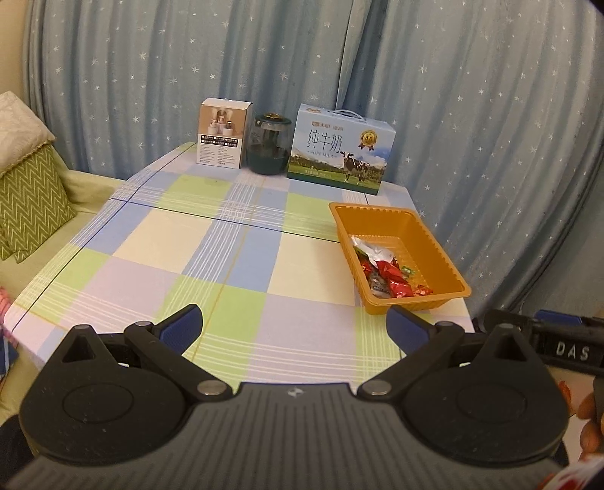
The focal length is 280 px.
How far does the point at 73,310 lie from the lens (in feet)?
1.09

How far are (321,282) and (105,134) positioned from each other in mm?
1173

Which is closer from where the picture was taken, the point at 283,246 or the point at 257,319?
the point at 257,319

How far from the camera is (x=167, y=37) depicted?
75.1 centimetres

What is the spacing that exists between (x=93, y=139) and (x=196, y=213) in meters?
0.91

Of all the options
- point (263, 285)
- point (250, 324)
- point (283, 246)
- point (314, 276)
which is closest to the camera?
point (250, 324)

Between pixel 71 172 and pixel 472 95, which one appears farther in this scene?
pixel 71 172

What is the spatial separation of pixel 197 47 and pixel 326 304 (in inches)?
36.60

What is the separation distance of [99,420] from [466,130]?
1.12 meters

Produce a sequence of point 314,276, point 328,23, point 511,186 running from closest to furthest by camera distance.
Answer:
1. point 314,276
2. point 328,23
3. point 511,186

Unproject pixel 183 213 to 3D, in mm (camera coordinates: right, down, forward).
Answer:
(-244, -55, 584)

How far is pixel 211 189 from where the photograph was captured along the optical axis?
0.69 m

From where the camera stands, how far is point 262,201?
2.224 feet

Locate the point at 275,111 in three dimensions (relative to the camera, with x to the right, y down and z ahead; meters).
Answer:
(-0.072, -0.471, 0.961)

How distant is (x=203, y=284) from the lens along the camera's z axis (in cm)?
44.1

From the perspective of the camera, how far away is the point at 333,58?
0.73 metres

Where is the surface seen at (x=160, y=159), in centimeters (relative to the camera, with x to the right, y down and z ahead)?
(-41.7, -24.8, 78.4)

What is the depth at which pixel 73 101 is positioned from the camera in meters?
0.89

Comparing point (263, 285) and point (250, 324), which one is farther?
point (263, 285)

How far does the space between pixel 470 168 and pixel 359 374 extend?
3.249 ft

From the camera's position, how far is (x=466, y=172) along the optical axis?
0.96 meters

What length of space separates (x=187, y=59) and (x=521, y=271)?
180.3 centimetres

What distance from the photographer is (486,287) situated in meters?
1.17
